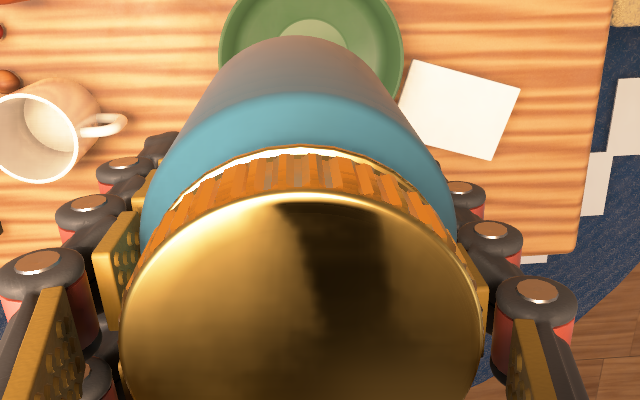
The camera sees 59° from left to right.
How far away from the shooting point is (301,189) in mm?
77

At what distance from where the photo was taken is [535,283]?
0.111m

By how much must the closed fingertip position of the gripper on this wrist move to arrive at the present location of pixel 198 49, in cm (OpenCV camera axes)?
(-12.5, -16.7, 44.0)

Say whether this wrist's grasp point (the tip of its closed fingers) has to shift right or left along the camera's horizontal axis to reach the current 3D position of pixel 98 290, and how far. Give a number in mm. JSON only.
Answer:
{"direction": "left", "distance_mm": 39}

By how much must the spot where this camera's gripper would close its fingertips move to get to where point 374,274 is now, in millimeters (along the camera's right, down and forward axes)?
(14, 6, -86)

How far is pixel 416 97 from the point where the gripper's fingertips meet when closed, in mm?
492

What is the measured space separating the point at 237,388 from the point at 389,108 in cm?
6.5

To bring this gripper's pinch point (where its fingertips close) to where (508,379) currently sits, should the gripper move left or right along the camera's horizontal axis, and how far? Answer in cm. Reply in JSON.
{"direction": "right", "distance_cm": 4.2}

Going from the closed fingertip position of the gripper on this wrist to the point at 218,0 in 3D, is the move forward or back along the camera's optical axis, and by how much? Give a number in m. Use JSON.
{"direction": "forward", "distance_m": 0.421}

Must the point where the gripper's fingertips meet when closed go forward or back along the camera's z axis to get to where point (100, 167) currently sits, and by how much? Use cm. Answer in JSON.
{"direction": "back", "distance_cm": 2.1}

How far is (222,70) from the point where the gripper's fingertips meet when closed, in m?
0.049

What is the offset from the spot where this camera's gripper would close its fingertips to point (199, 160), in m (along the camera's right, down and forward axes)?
(-0.016, -0.012, -0.065)

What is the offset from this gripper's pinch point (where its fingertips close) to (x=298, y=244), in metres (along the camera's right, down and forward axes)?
(0.003, 0.002, -0.088)

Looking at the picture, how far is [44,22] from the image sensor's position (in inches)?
23.25

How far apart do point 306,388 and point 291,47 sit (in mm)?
99

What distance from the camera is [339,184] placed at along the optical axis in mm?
80

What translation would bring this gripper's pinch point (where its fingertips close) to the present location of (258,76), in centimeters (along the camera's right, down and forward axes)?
(-0.7, -3.2, -4.2)

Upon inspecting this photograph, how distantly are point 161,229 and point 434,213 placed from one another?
4.3cm

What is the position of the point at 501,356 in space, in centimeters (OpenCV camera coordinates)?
(3.6, 3.1, 11.1)

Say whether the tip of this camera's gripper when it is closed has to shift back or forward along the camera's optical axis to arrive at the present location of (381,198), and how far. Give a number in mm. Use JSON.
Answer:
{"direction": "back", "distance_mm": 89}
